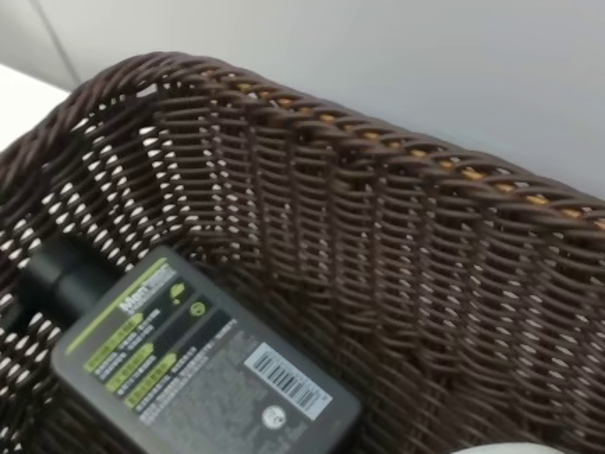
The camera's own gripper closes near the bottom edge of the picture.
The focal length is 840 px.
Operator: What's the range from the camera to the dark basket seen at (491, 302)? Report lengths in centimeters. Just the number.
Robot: 29.8
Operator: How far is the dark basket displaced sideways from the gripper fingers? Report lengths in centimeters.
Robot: right 6.2
